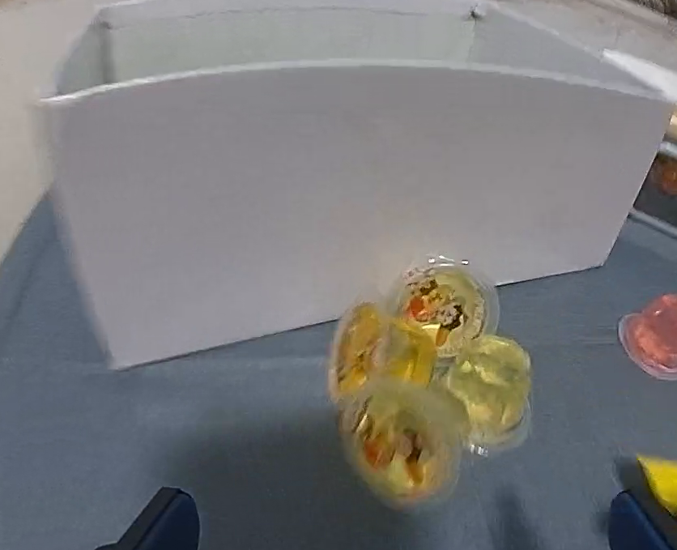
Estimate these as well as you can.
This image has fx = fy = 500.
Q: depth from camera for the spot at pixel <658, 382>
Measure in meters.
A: approx. 0.212 m
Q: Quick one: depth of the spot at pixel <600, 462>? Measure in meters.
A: approx. 0.176 m
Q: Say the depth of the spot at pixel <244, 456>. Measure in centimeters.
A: approx. 17.2 cm
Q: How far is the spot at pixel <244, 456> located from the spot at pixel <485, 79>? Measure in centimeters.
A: approx. 16.4 cm
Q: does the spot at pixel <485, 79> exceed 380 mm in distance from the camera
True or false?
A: false
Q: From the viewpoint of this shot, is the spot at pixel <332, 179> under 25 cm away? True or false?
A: true
